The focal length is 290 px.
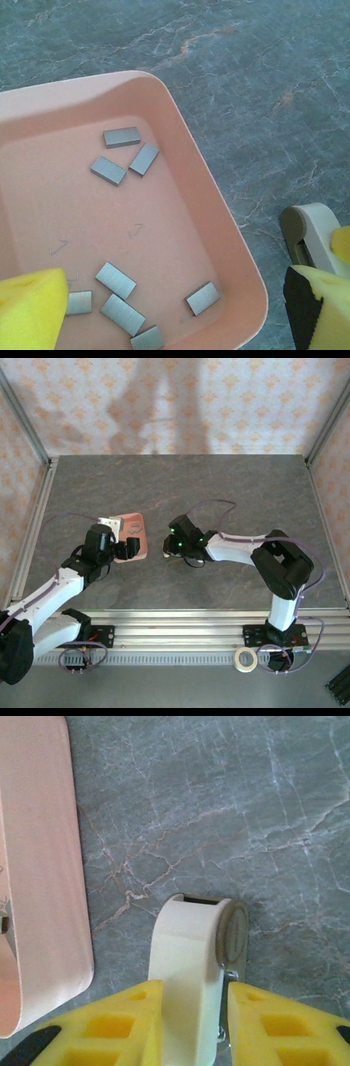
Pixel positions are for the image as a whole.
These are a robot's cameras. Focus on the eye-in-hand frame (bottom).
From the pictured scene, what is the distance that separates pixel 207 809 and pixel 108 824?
5.9 cm

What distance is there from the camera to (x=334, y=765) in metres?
0.092

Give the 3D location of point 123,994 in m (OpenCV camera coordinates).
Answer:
(-0.015, 0.029, 0.082)

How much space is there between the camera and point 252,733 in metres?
0.108

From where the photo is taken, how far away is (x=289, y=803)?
0.331 feet

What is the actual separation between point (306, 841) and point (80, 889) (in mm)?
117

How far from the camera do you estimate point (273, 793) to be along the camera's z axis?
0.342 ft

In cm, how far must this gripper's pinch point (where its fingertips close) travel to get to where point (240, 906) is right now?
3.5

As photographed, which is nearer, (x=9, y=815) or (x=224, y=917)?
(x=224, y=917)

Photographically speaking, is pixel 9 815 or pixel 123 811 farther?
pixel 123 811

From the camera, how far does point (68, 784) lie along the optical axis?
16.1 centimetres

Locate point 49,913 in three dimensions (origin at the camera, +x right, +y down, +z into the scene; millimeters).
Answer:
(-59, 10, 139)

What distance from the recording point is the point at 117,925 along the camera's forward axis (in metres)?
0.153

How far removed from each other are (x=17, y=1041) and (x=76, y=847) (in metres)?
0.157

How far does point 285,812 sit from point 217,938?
53mm

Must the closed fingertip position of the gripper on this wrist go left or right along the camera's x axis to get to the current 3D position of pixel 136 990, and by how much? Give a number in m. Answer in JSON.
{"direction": "left", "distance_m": 0.019}

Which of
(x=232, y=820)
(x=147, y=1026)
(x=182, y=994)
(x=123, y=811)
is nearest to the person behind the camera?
(x=147, y=1026)

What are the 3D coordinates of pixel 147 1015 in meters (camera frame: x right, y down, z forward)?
(-0.007, 0.030, 0.070)

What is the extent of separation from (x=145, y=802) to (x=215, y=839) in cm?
4.3

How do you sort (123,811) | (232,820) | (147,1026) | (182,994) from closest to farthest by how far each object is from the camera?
(147,1026)
(182,994)
(232,820)
(123,811)

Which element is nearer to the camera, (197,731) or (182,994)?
(182,994)

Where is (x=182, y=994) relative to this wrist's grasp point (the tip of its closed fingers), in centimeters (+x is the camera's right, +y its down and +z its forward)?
(-0.6, -0.2, -0.4)

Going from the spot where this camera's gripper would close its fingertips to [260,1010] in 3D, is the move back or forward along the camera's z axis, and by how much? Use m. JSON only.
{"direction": "back", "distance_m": 0.023}

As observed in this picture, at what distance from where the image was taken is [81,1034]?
0.211ft

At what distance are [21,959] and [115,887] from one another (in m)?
0.054

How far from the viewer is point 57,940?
14.2cm

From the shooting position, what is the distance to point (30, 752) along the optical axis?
14.0 centimetres
